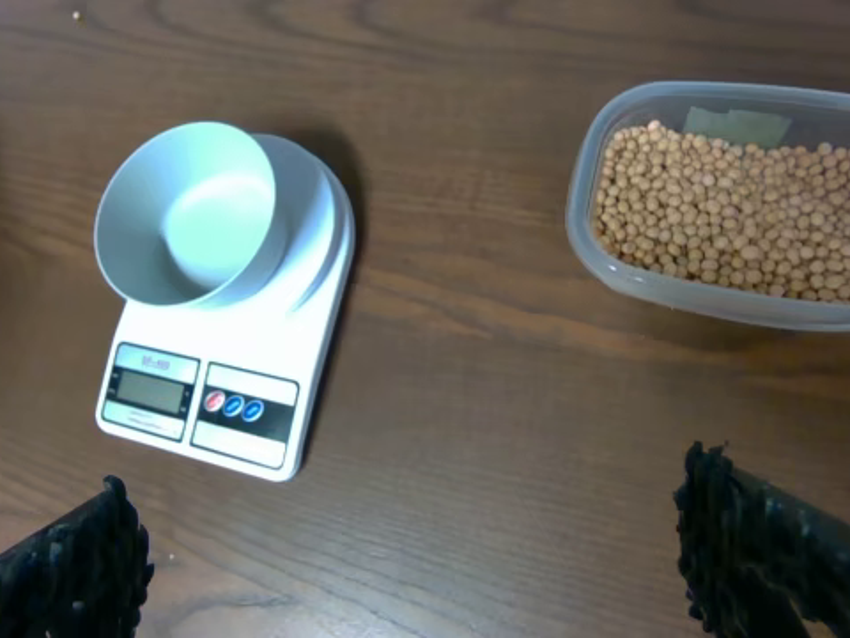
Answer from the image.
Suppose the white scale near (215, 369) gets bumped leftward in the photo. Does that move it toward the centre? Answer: no
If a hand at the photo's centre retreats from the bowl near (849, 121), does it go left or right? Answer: left
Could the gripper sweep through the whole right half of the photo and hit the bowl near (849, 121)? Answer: yes
